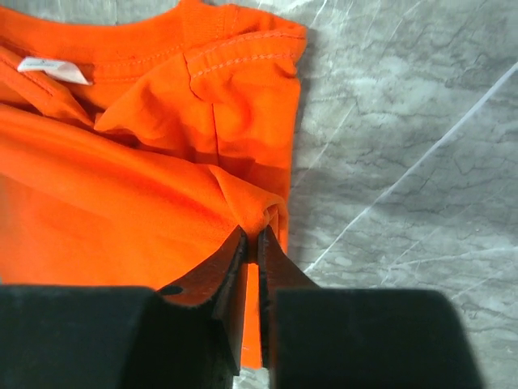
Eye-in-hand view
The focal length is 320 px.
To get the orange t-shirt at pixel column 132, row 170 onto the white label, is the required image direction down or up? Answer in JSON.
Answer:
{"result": "up"}
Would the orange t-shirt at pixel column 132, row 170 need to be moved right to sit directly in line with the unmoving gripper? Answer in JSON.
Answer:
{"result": true}
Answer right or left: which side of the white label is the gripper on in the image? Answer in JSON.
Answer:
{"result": "right"}
